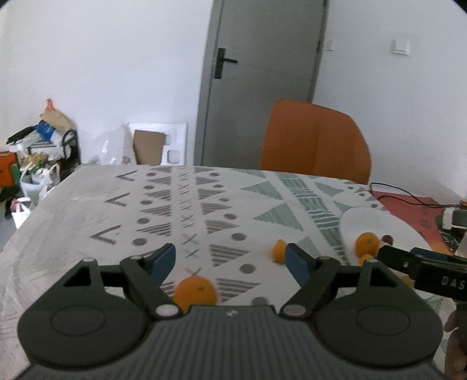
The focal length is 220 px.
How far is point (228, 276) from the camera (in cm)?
23.4
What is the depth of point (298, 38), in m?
1.288
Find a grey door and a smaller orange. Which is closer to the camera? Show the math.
Grey door: at (263, 73), depth ≈ 141.9 cm
Smaller orange: at (278, 251), depth ≈ 25.8 cm
Depths: 25.8 < 141.9
Closer to the camera: smaller orange
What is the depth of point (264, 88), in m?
1.482
